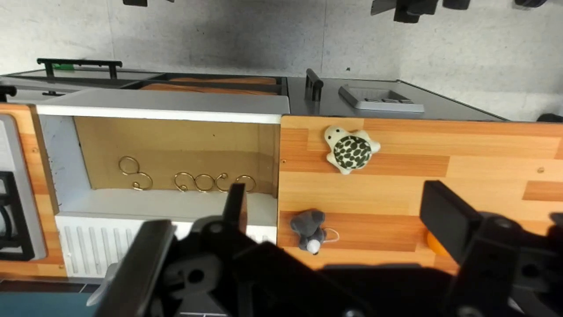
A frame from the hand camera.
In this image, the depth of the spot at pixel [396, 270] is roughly 9 centimeters.
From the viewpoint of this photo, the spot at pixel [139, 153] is 53 centimeters away.
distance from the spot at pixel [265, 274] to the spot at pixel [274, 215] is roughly 42 centimeters
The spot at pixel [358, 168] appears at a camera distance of 43 centimeters.
